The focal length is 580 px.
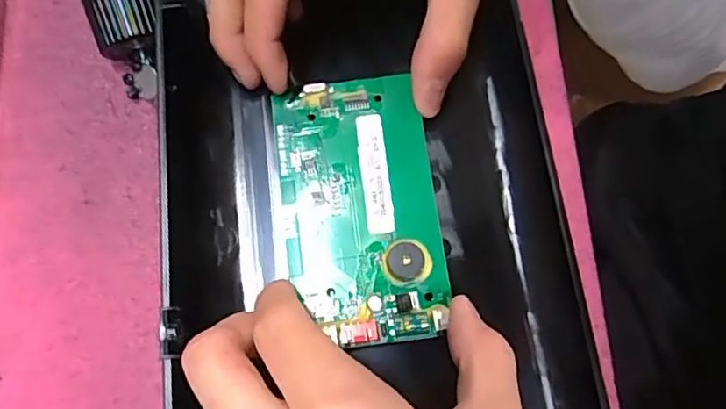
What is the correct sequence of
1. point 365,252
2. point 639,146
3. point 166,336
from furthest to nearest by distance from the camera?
point 639,146 → point 365,252 → point 166,336

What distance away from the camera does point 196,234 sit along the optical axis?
0.737ft

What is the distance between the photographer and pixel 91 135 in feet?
0.827

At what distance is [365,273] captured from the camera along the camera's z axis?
8.66 inches

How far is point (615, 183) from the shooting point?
0.413m

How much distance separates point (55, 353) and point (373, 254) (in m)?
0.129

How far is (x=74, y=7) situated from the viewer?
0.887 ft

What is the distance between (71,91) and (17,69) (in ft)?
0.091

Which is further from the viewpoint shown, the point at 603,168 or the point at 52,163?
the point at 603,168

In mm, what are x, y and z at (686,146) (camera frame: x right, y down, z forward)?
(223, -40, 400)

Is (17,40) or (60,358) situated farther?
(17,40)

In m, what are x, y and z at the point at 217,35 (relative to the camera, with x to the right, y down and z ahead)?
(-0.058, -0.067, 0.231)

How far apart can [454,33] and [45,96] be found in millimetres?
179

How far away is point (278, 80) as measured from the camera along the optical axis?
233 millimetres

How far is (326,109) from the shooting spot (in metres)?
0.239

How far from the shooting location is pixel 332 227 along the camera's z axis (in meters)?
0.226

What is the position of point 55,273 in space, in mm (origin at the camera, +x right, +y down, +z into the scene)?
(-124, 28, 234)

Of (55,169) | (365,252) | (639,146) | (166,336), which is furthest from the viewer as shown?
(639,146)

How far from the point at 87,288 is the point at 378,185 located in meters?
0.123

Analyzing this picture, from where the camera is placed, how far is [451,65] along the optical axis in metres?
0.230

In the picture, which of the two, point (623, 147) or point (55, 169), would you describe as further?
point (623, 147)

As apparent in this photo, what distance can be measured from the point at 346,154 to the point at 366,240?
36 mm

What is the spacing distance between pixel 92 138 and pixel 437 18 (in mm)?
155
